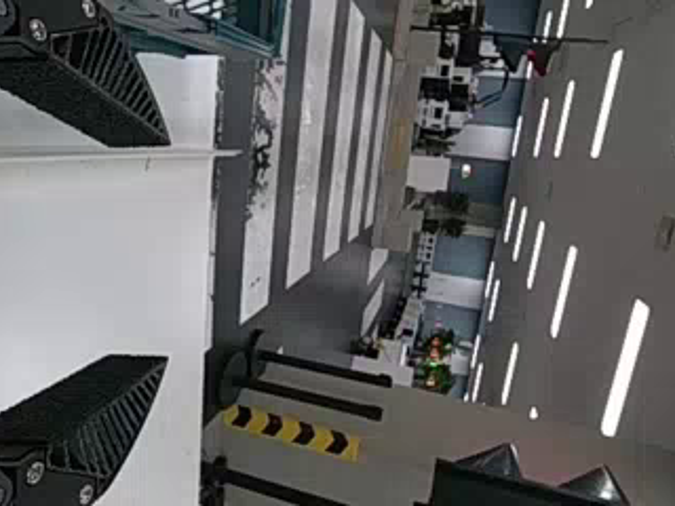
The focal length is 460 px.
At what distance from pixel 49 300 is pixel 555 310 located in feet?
21.86

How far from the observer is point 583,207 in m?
5.89

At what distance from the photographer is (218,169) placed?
2.12 meters

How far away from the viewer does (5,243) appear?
34.9cm

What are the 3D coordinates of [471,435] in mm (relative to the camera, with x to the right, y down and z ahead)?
(781, 1069, 2692)

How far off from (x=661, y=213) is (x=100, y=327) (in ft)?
14.04

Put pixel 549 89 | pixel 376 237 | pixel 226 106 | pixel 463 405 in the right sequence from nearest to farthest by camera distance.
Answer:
pixel 226 106
pixel 463 405
pixel 376 237
pixel 549 89

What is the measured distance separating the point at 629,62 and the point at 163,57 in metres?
5.96

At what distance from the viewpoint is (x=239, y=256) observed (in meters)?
2.49

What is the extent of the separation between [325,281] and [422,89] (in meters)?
5.71

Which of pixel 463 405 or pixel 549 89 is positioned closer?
pixel 463 405

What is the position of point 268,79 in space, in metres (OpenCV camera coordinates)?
(-0.373, -0.947, 2.466)

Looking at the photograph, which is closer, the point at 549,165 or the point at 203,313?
the point at 203,313

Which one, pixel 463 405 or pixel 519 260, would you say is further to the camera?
pixel 519 260

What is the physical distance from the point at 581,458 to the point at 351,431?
4.242 ft

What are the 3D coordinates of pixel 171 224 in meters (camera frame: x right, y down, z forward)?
(-0.205, -0.035, 0.559)

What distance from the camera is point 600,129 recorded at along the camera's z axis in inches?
221.20

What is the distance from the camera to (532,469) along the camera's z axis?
8.045 feet

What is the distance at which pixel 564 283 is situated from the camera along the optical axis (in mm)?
6049

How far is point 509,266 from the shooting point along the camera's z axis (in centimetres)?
1099.9

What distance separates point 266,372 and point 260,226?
1.10 metres

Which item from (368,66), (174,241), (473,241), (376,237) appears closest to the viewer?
(174,241)

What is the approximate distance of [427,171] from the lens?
8.64 meters
